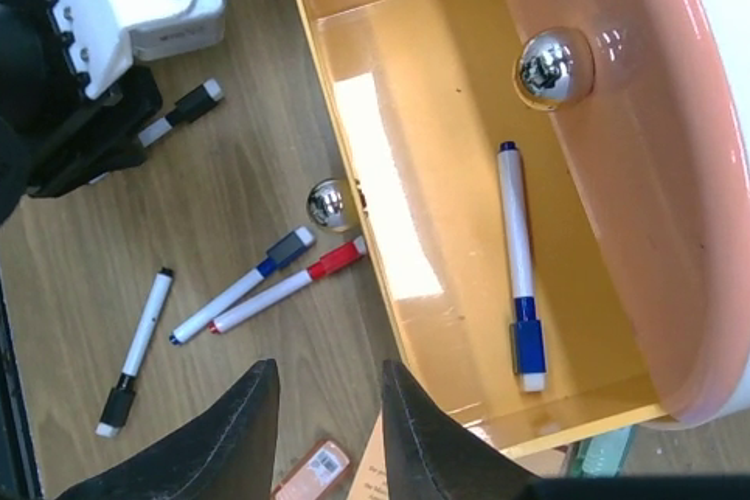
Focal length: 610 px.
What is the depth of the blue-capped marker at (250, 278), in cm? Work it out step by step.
True span ≈ 11.2 cm
Edges: (171, 342), (310, 232)
Apparent span = √((310 − 171)² + (342 − 232)²) = 177 px
Distance = focal length × true span ÷ apparent span = 610 × 11.2 ÷ 177 = 38.6 cm
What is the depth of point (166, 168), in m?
0.406
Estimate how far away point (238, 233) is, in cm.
39.6
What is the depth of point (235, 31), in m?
0.413
